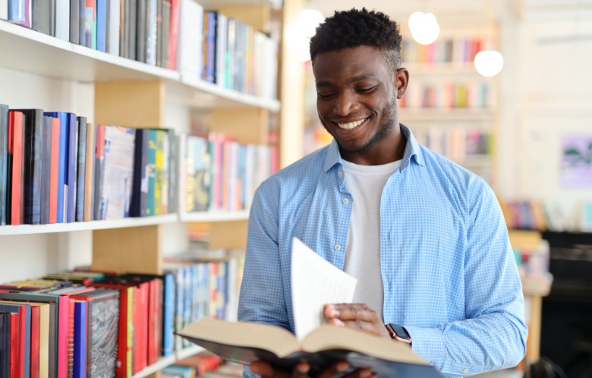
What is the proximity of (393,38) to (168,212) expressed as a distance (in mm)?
910

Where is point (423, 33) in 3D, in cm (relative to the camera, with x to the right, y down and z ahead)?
(85, -104, 326)

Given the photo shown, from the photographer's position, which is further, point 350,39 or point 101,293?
point 101,293

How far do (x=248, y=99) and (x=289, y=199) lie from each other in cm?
102

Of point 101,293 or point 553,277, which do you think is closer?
point 101,293

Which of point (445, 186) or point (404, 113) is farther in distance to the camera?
point (404, 113)

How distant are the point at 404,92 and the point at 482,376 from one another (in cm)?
308

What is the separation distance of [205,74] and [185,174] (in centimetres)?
41

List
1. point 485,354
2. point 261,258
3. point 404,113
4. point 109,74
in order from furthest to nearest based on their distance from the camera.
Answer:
1. point 404,113
2. point 109,74
3. point 261,258
4. point 485,354

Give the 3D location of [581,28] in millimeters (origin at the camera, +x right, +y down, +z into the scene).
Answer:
(2718, -1527, 4645)

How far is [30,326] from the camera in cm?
116

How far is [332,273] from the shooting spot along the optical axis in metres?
0.91

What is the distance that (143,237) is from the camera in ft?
5.39

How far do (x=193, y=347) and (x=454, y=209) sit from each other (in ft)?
3.67

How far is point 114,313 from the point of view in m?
1.39

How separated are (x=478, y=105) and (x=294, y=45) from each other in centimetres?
281

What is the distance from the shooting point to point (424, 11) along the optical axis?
490cm

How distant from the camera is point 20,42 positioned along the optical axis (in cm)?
115

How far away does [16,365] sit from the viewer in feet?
3.70

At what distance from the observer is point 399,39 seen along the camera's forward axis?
1.26 m

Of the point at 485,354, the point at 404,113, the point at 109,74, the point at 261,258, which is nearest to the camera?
the point at 485,354

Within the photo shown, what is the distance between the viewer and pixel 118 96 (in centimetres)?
163

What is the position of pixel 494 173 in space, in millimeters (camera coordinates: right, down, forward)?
(1917, -150, 4715)
